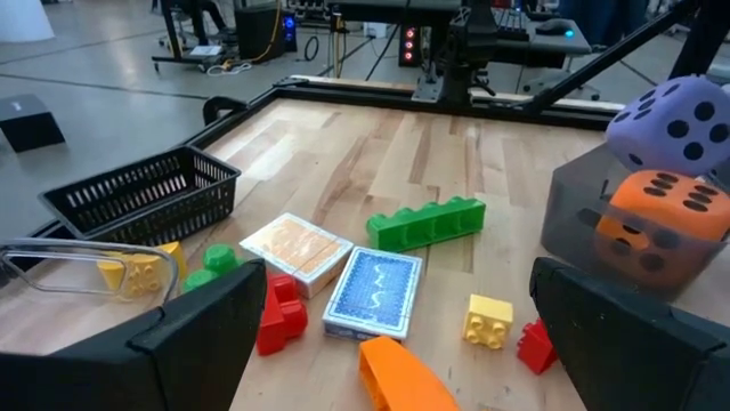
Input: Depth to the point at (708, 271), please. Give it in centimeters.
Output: 35.9 centimeters from the camera.
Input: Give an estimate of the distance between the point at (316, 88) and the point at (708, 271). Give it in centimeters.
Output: roughly 69.7 centimeters
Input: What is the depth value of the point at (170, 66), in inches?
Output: Roughly 161.1 inches.
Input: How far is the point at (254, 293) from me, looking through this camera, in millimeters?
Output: Around 98 millimeters.
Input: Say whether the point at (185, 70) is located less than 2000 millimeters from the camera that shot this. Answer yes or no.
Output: no
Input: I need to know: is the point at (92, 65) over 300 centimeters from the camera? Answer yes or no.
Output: yes
